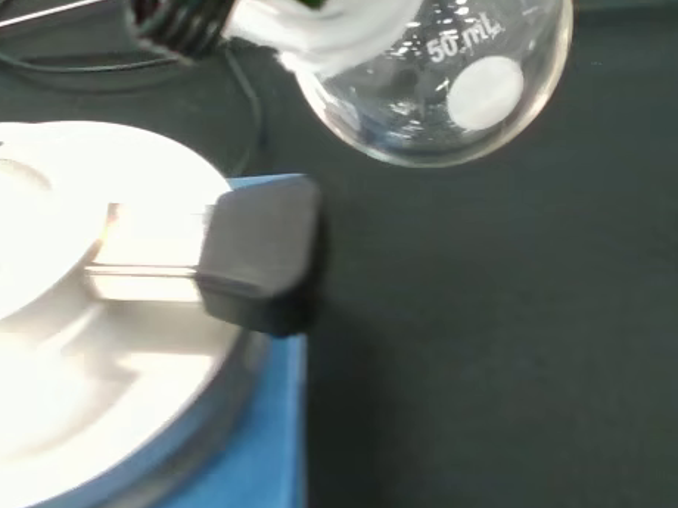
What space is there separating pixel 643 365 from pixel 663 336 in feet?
0.053

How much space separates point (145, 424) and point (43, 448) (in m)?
0.025

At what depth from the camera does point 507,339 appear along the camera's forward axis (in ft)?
1.133

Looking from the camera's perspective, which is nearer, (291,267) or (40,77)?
(291,267)

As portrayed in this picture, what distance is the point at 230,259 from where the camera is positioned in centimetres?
22.5

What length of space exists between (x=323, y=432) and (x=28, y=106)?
0.248 meters

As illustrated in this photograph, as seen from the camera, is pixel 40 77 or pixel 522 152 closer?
pixel 522 152

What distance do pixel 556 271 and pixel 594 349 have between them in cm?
4.0

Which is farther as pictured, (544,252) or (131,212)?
(544,252)

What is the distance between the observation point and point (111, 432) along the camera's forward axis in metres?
0.229

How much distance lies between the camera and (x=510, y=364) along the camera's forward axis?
33.8cm

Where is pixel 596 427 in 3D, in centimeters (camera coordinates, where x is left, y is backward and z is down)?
(-9.1, -31.8, 6.2)

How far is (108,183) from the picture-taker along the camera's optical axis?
26.6 cm

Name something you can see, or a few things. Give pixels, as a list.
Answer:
- round-bottom flask (462, 58)

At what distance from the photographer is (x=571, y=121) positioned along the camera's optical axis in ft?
1.379

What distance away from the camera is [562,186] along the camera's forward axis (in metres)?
0.395

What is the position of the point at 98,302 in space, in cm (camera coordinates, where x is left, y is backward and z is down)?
(6.4, -24.3, 1.3)

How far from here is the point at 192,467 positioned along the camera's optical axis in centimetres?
24.7
